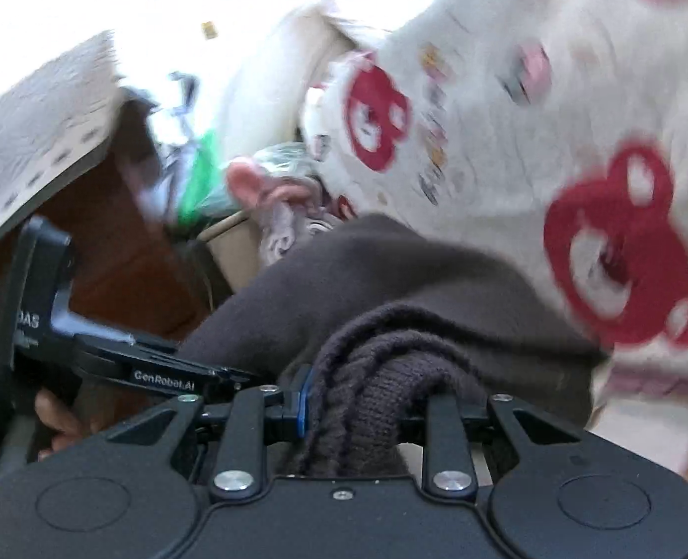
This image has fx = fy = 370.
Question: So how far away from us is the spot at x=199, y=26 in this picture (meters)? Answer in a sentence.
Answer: The spot at x=199, y=26 appears at a camera distance of 0.937 m.

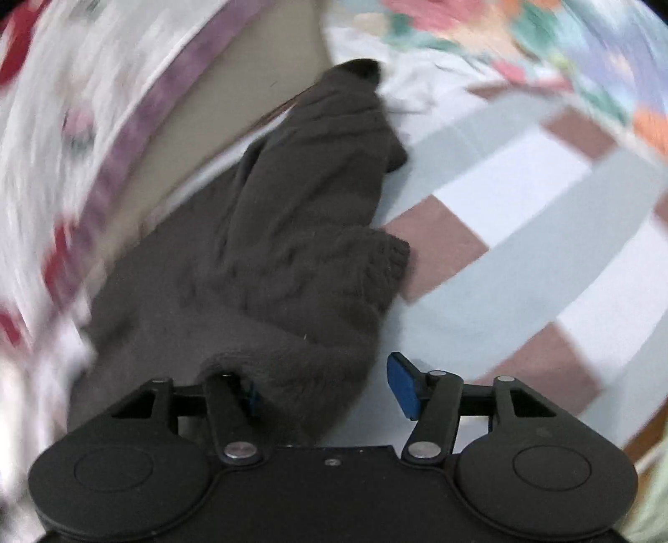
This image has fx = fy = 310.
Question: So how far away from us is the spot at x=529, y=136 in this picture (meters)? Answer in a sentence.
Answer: The spot at x=529, y=136 appears at a camera distance of 0.209 m.

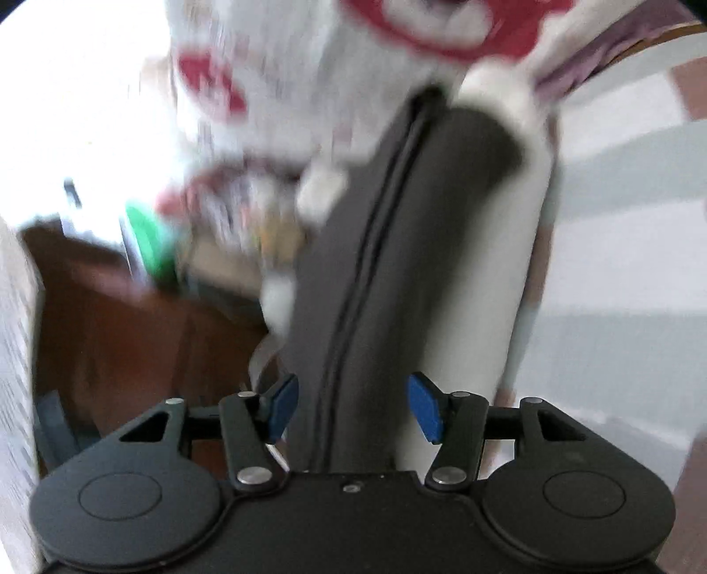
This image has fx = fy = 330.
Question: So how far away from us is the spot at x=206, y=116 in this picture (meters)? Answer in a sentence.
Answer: The spot at x=206, y=116 appears at a camera distance of 0.600 m.

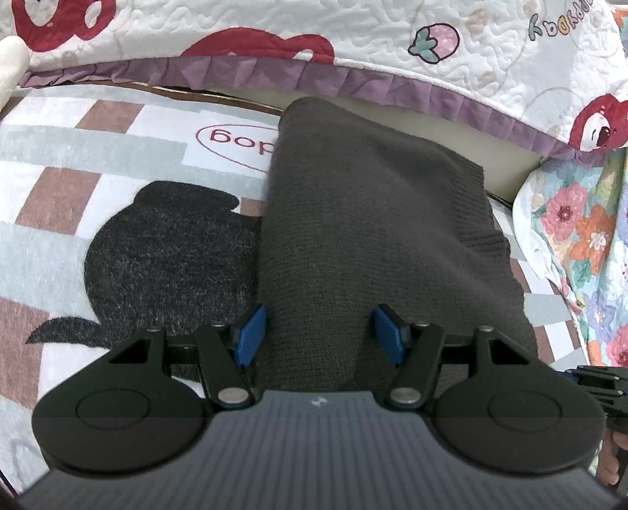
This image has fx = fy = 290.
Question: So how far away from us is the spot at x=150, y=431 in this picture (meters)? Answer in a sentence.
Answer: The spot at x=150, y=431 appears at a camera distance of 0.043 m.

